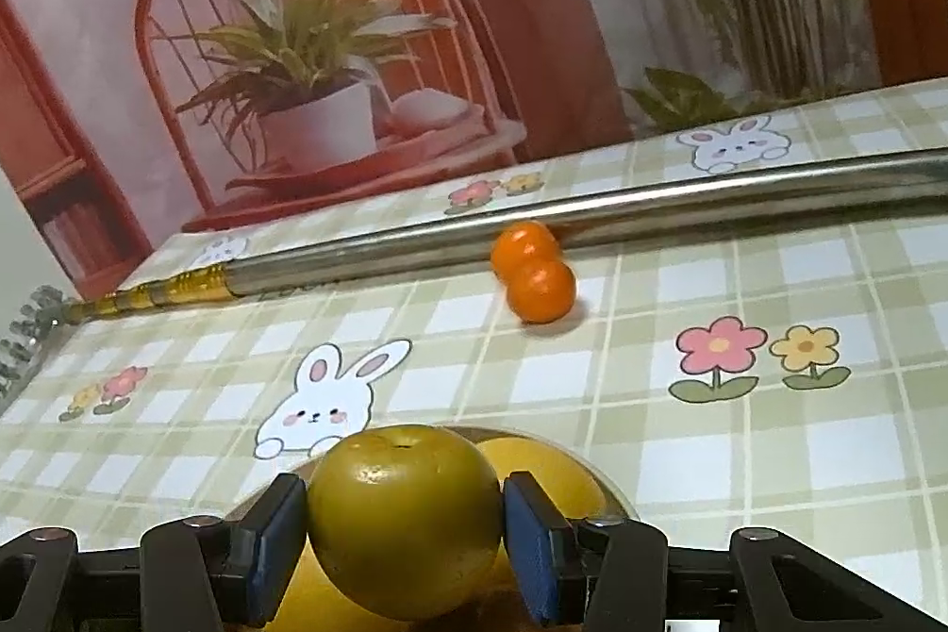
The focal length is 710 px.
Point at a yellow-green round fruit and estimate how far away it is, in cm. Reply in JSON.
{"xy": [407, 519], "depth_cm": 13.1}
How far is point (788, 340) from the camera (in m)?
0.277
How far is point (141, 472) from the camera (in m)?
0.396
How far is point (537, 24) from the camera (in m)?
0.666
